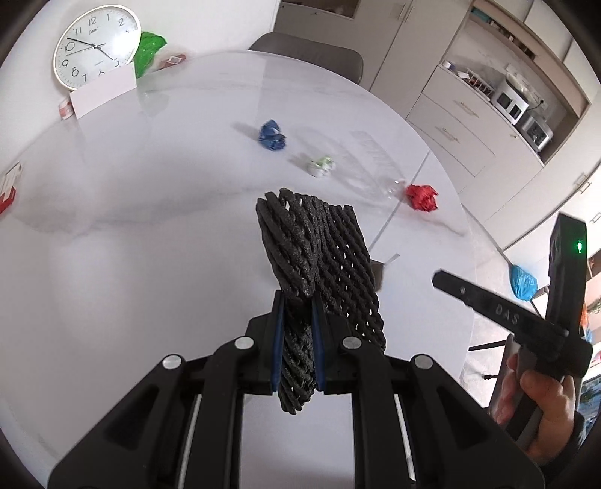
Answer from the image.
Q: Which is more close to camera, the grey chair located at (x=308, y=49) or the blue crumpled paper located at (x=272, y=136)?
A: the grey chair
B: the blue crumpled paper
A: B
Q: Depth reading at the red paper ball located at (x=423, y=196)?
A: 36cm
B: 23cm
A: A
Q: How far is the white-green crumpled paper located at (x=320, y=166) from the red paper ball located at (x=423, y=196)?
A: 10cm
B: 19cm
C: 6cm
A: B
Q: what is distance of the white round table located at (x=113, y=263) to the camera
A: 22cm
B: 33cm
A: A
Q: Looking at this photo, is the surface at (x=255, y=77) or the surface at (x=182, y=205) farther from where the picture was taken?
A: the surface at (x=182, y=205)
B: the surface at (x=255, y=77)
A: B
Q: Which of these two is further from the camera: the white-green crumpled paper located at (x=320, y=166), the surface at (x=395, y=375)?
A: the surface at (x=395, y=375)
B: the white-green crumpled paper located at (x=320, y=166)
A: B
